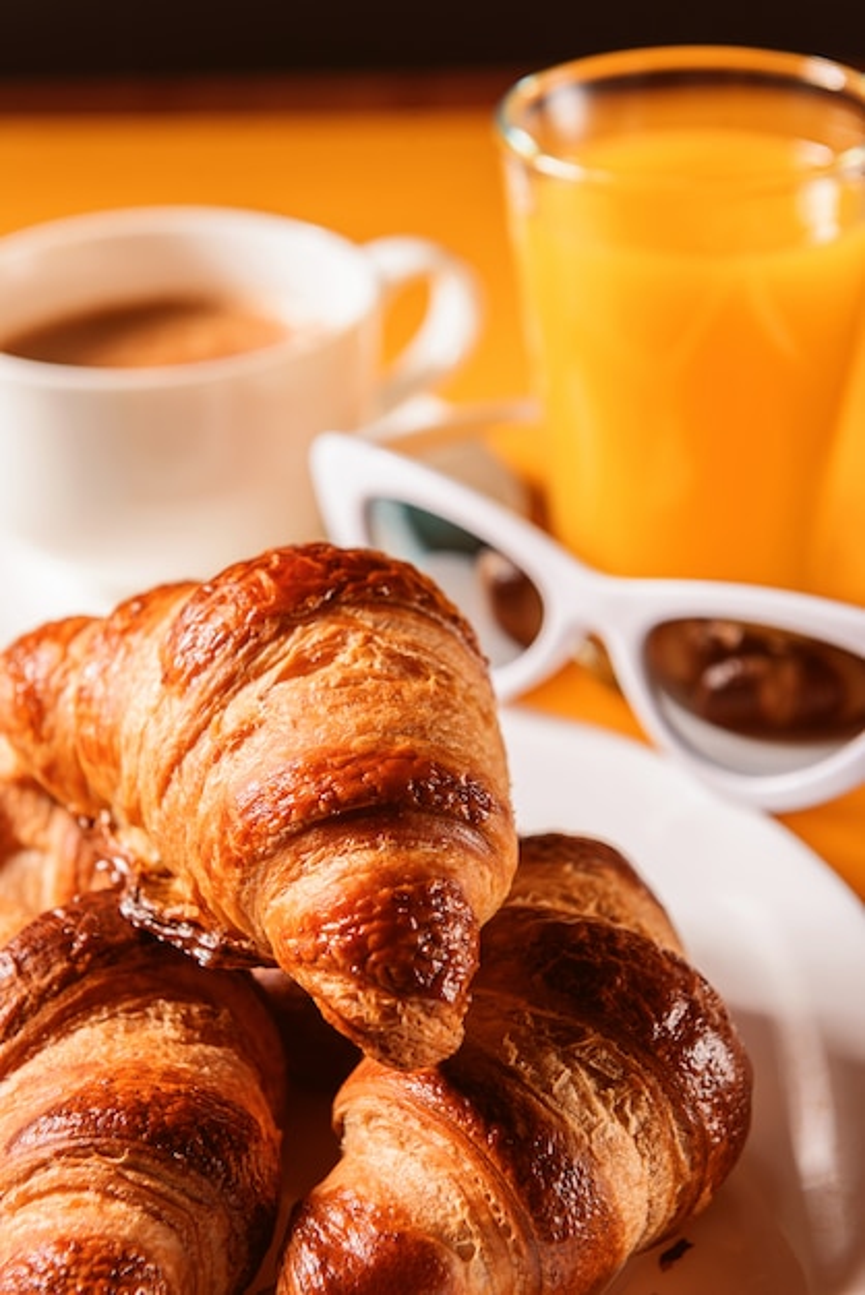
Looking at the golden baked croissant at 539,1107 and the brown tinted lens at 464,574, what sits nearer the lens is the golden baked croissant.
Looking at the spot at 830,87 and the spot at 673,845, what sits nearer the lens is the spot at 673,845.
Looking at the spot at 748,663 and the coffee cup handle, what sits nearer the lens is the spot at 748,663.
